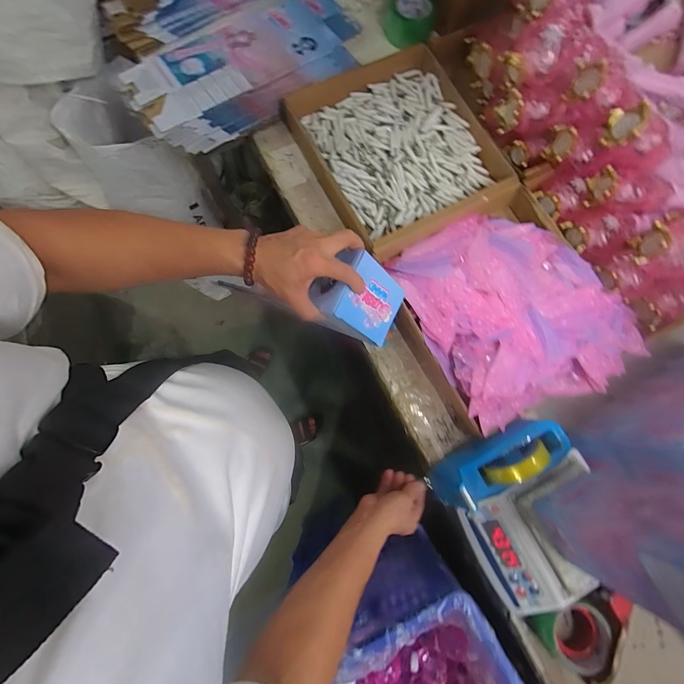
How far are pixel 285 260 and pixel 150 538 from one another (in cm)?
25.8

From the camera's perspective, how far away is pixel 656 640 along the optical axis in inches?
20.55

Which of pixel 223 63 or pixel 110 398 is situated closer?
pixel 110 398

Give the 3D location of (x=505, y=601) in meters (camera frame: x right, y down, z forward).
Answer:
(0.260, 0.412, 0.506)

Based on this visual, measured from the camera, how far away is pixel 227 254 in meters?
0.331

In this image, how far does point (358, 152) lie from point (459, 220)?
0.844 feet

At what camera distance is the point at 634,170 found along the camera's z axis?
0.589 meters

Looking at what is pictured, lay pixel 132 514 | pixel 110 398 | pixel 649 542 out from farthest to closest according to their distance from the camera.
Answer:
pixel 649 542
pixel 110 398
pixel 132 514

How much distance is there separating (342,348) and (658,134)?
3.376 feet

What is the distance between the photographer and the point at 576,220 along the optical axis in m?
0.636

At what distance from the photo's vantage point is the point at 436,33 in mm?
769

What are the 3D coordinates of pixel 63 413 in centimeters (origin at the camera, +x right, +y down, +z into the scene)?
(-17.0, 4.4, 19.5)

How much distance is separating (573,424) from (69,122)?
4.707 feet

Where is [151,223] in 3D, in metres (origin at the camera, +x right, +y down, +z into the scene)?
(-0.191, -0.118, 0.319)

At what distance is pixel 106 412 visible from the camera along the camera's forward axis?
0.220 metres

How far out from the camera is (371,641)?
42.1 centimetres

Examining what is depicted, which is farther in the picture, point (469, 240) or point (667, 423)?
point (469, 240)

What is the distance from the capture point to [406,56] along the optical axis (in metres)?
0.702

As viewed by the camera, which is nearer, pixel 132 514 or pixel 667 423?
pixel 132 514

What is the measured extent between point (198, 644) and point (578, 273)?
0.735m

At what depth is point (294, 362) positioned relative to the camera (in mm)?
1338

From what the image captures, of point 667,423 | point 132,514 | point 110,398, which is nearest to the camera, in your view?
point 132,514

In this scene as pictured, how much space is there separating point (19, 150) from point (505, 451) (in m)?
1.315
